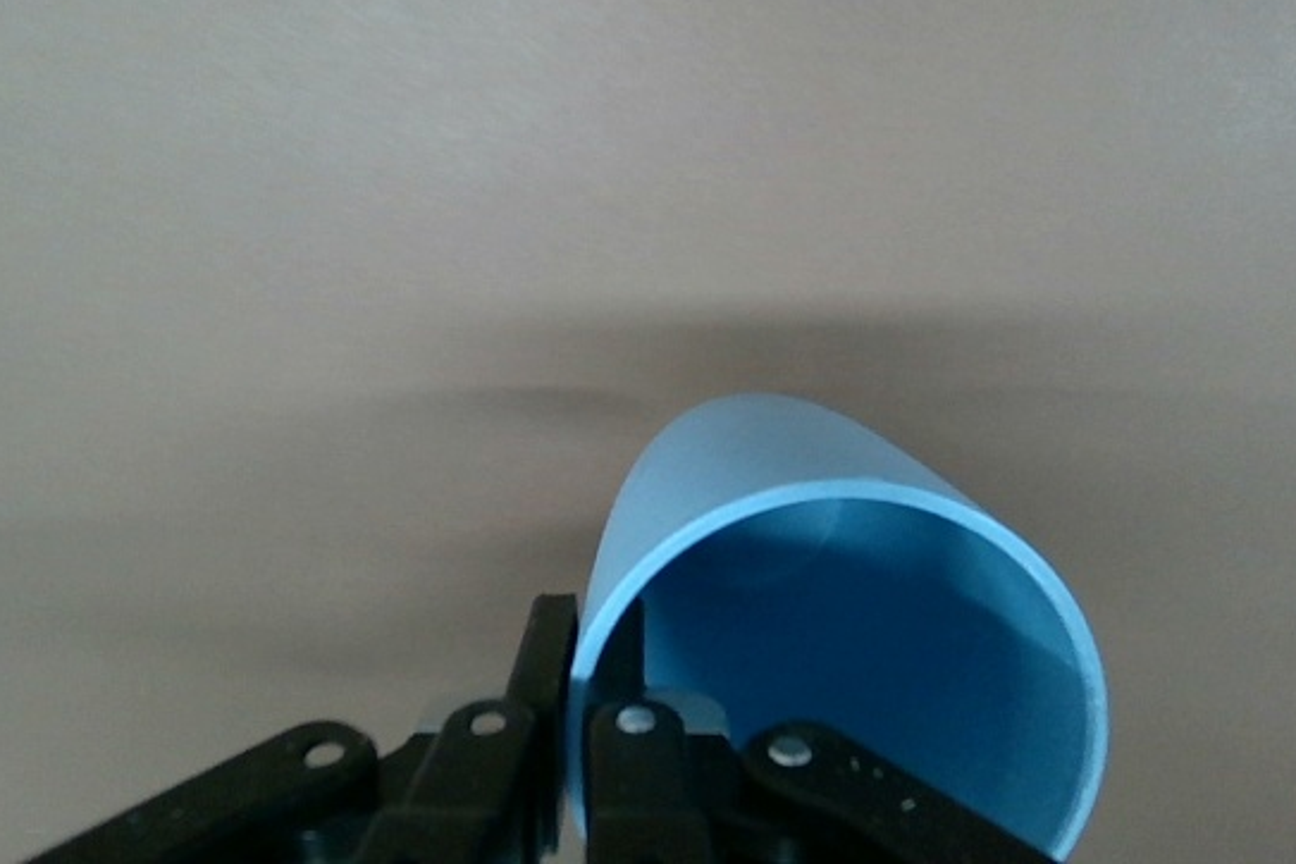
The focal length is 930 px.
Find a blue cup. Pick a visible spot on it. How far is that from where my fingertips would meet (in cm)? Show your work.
Where the fingertips would meet: at (584, 651), depth ≈ 16.4 cm
Blue cup: at (817, 578), depth ≈ 24.8 cm
Ahead = object depth − fingertip depth = 24.8 − 16.4 = 8.4 cm
Right of the fingertips ≈ 5.7 cm
Down from the fingertips ≈ 1.2 cm
Total distance = √(ahead² + right² + down²) = √(8.4² + 5.7² + 1.2²) = 10.2 cm
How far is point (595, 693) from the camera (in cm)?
13.0
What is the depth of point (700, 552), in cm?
25.8
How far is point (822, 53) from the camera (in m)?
0.26
